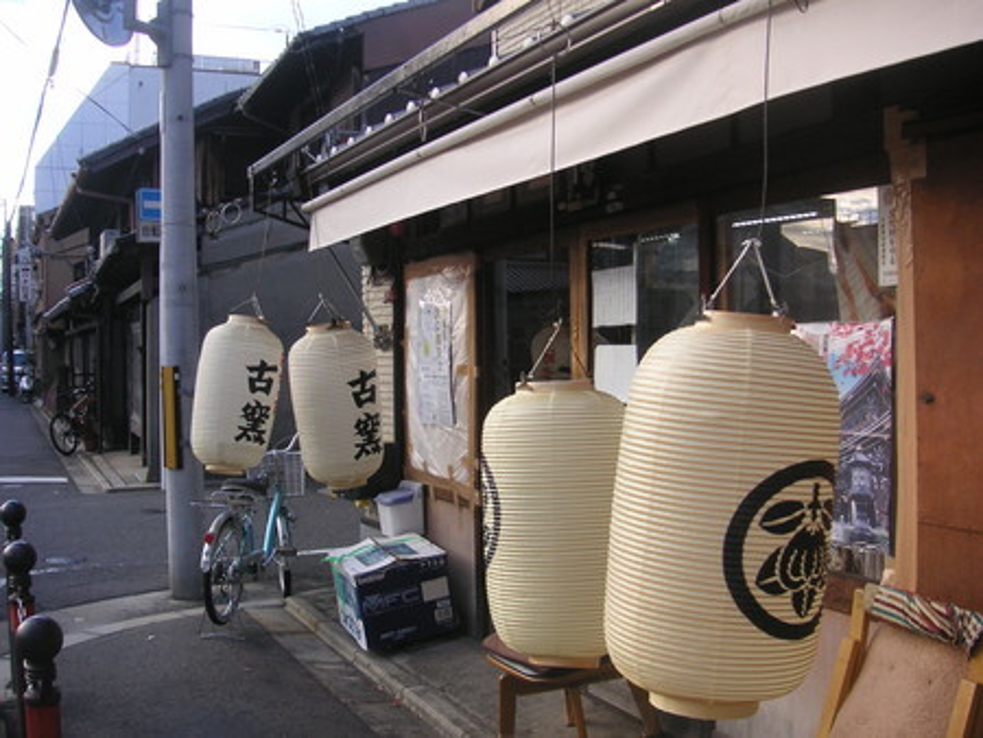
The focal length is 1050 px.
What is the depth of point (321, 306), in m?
6.37
